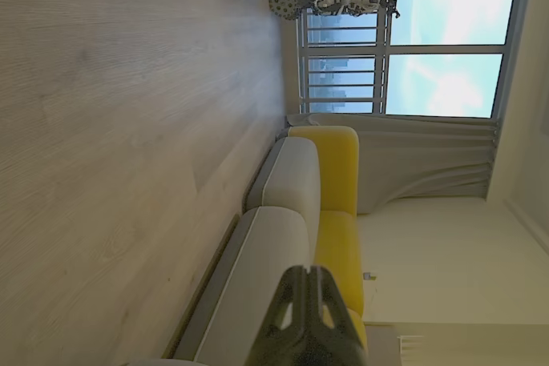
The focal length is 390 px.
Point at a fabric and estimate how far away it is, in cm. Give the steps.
Location: (425, 155)
Endpoints: (391, 200), (394, 116)
Apparent size = sqrt((394 - 391)^2 + (200 - 116)^2) = 84 px
Actual size ≈ 82.8 cm
Distance = focal length * actual size / apparent size = 390 * 82.8 / 84 = 384.4 cm
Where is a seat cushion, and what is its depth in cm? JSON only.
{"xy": [339, 255], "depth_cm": 263.0}
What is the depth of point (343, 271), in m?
2.44
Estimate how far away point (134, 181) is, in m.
0.98
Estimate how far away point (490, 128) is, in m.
3.93
